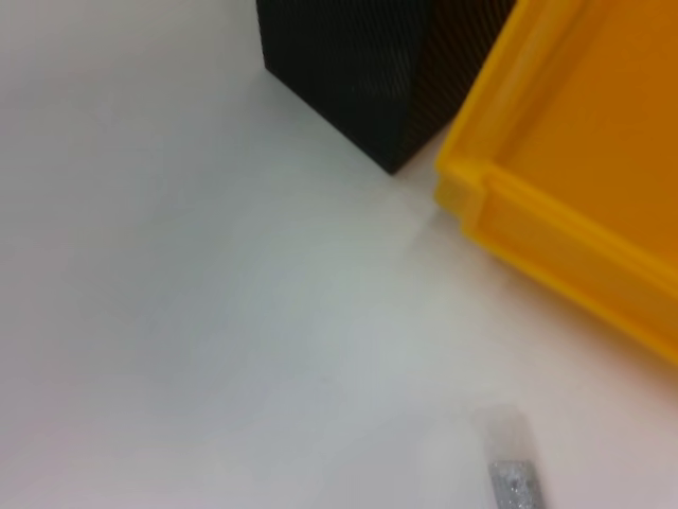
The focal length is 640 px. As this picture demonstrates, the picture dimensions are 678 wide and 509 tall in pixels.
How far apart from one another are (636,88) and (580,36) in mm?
29

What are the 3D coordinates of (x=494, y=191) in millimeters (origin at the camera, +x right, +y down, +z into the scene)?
(43, -19, 186)

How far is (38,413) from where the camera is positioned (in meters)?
0.211

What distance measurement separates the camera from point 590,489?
0.211 meters

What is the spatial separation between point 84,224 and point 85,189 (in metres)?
0.014

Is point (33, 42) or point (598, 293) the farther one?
point (33, 42)

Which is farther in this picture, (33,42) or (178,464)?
(33,42)

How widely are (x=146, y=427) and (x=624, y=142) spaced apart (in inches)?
7.79

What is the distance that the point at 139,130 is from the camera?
0.248m

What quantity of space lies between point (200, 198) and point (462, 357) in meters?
0.112

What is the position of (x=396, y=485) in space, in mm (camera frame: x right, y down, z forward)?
(16, 74, 208)

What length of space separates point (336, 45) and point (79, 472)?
6.28 inches

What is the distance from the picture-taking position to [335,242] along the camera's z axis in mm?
236

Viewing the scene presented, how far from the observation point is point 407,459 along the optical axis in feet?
0.693

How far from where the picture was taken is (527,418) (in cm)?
21.8

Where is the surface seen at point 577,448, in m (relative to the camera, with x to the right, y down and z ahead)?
(0.077, 0.064, 0.215)

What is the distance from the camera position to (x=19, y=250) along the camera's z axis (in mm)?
230

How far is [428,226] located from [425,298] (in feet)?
0.093

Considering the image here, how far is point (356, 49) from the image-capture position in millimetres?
203

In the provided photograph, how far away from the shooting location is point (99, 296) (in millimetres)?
225
